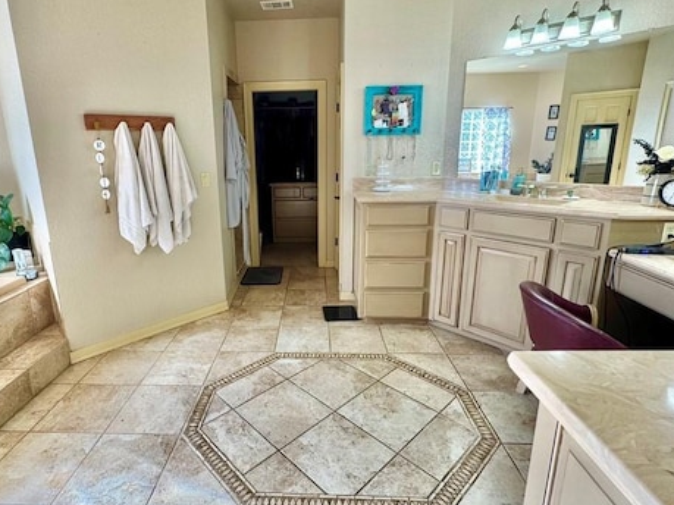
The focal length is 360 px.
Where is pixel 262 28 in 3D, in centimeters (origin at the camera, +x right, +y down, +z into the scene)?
(-81, -236, 364)

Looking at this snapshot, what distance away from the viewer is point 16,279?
2135 millimetres

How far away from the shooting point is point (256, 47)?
12.1 ft

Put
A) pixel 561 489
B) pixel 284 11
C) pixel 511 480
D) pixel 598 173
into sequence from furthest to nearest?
pixel 284 11
pixel 598 173
pixel 511 480
pixel 561 489

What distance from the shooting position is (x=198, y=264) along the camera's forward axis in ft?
9.49

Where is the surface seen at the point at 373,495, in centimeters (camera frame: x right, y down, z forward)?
(13, 99, 158)

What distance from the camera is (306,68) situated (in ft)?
12.4

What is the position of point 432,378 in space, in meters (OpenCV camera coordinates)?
(0.56, 0.76, 2.37)

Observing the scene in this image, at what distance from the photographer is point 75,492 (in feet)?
4.80

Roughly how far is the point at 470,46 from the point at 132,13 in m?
2.45

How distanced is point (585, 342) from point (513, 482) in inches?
28.3

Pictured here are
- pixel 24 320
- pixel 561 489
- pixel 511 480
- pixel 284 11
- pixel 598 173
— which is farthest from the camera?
pixel 284 11

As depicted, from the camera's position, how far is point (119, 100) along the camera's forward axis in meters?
2.22

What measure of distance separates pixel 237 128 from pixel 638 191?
3012 mm

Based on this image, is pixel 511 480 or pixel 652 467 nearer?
pixel 652 467

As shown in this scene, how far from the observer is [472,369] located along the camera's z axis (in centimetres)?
248

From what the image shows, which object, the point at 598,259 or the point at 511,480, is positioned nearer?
the point at 511,480

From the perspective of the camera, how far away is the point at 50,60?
6.24ft

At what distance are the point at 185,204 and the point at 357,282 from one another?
1.55 m

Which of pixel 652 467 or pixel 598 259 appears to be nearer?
pixel 652 467

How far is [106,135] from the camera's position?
2.19 meters

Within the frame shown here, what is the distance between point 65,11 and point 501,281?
3.20 m

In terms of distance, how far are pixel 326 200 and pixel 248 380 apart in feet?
7.96
